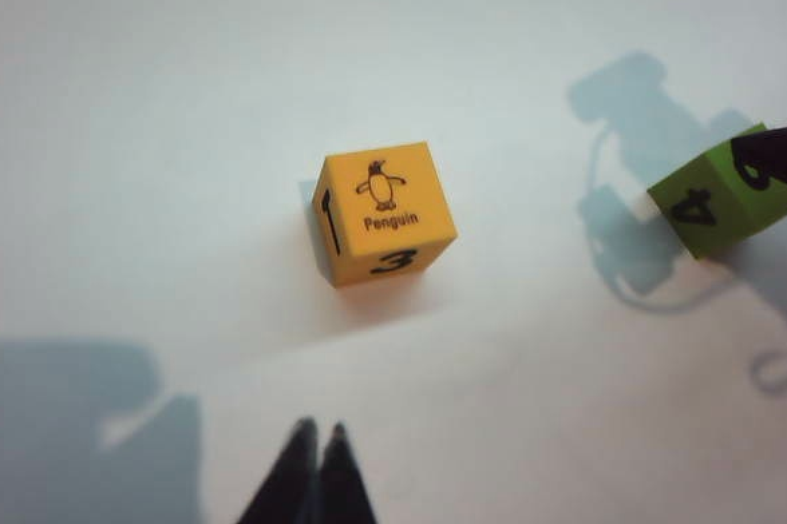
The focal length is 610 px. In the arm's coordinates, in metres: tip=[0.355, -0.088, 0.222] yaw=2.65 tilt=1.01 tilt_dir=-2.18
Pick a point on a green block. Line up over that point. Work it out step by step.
Green block: pixel (730, 190)
Where the gripper would land: (268, 502)
Offset right in the picture ≈ 0.225 m
Offset up in the picture ≈ 0.156 m
Picture right, in the arm's axes = (cos(yaw), sin(yaw)) = (cos(2.65), sin(2.65)) = (-0.882, 0.472)
Picture up, in the arm's axes = (-sin(yaw), cos(yaw)) = (-0.472, -0.882)
Move = offset right × picture right + offset up × picture up = 0.225 × (-0.882, 0.472) + 0.156 × (-0.472, -0.882) = (-0.272, -0.031) m
Goal = tip + move = (0.355, -0.088) + (-0.272, -0.031) = (0.083, -0.119) m
Length of the move = √((-0.272)² + (-0.031)²) = 0.274 m
Lined up already (within 0.02 m)? 0.274 ≥ 0.02, so no
